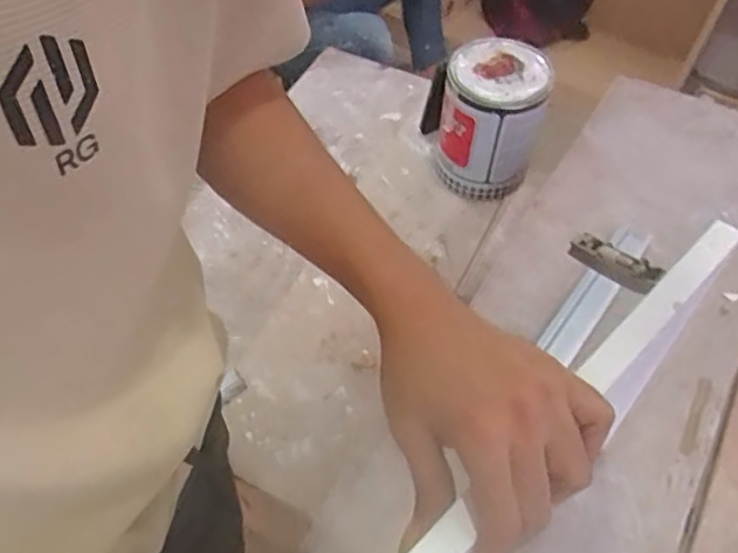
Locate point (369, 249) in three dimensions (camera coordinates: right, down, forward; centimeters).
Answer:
(0.0, -1.6, 39.1)

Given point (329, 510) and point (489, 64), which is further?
point (489, 64)

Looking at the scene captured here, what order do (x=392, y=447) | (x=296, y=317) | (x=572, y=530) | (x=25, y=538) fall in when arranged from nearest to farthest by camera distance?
1. (x=25, y=538)
2. (x=572, y=530)
3. (x=392, y=447)
4. (x=296, y=317)

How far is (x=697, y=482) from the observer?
704 millimetres

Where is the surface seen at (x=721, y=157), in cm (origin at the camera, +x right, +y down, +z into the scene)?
(54.7, -18.5, 103.0)

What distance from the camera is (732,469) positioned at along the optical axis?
0.716 meters

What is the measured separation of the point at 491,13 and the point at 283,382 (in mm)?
2037

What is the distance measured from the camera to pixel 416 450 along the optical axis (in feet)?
1.123

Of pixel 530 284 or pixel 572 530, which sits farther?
pixel 530 284

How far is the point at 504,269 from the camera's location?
36.33 inches

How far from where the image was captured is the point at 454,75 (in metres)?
1.023

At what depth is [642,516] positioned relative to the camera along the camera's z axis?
2.249 ft

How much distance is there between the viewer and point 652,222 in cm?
91.7

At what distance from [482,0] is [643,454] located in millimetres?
2177

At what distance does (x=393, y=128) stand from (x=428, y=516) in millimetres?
1033

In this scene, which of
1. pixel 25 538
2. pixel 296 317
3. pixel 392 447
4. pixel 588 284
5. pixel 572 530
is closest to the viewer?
pixel 25 538

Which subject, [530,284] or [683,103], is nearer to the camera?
[530,284]

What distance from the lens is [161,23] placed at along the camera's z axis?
31.0 centimetres

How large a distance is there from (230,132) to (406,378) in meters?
0.209

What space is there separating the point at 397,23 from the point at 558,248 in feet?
5.049

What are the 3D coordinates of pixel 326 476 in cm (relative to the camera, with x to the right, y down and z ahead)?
(-5.5, 25.9, 83.4)

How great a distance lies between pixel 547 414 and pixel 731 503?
0.501 m

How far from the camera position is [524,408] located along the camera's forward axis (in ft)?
1.074
